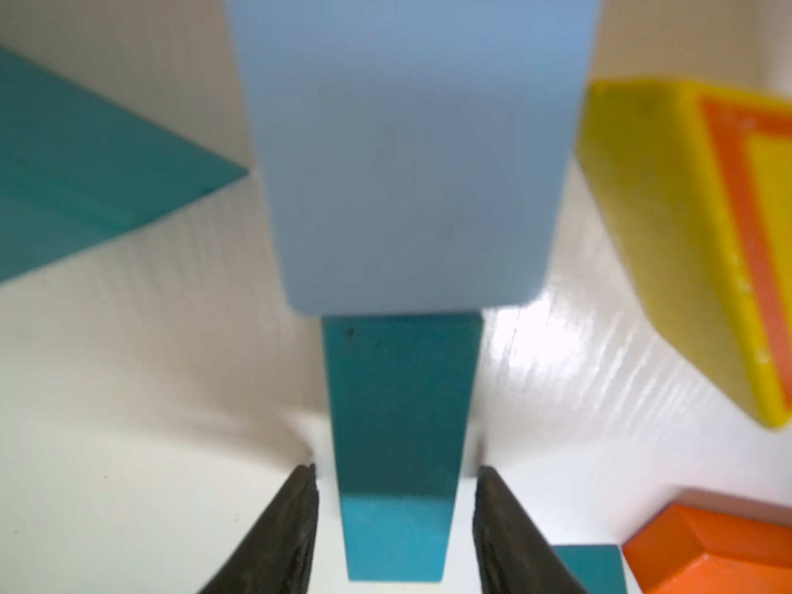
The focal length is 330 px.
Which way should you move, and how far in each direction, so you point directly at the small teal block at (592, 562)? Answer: 6.3 centimetres to the right and 3.1 centimetres down, then it's aligned.
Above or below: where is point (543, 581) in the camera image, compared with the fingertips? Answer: Point (543, 581) appears below the fingertips in the camera image.
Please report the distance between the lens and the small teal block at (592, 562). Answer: It's roughly 10.6 centimetres from the lens.
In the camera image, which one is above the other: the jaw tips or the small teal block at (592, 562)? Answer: The jaw tips appear above the small teal block at (592, 562) in the camera image.
